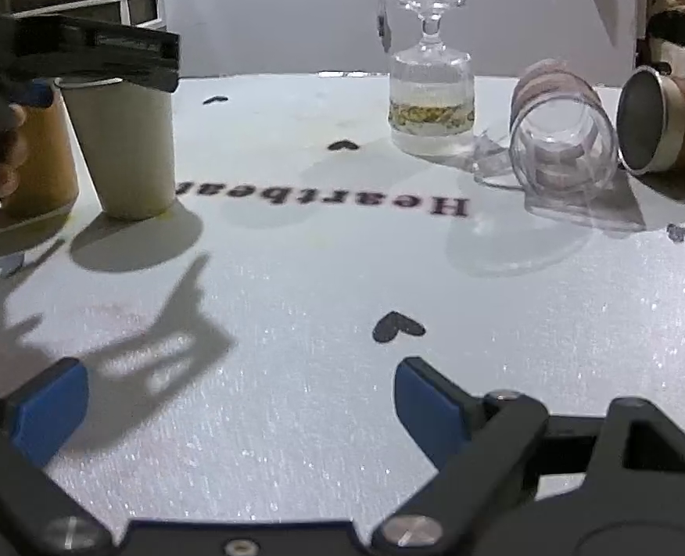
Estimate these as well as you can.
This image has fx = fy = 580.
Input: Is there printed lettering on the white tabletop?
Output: Yes, there is printed lettering on the tabletop.
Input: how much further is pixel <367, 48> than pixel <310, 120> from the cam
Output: About 68.5 centimetres.
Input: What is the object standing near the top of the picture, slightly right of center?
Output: It is a clear glass container with a band of gold-colored decoration or contents near its bottom.
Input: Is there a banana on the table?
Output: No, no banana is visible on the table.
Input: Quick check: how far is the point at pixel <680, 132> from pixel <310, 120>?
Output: About 33.8 centimetres.
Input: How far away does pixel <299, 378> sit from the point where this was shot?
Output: About 24.8 centimetres.
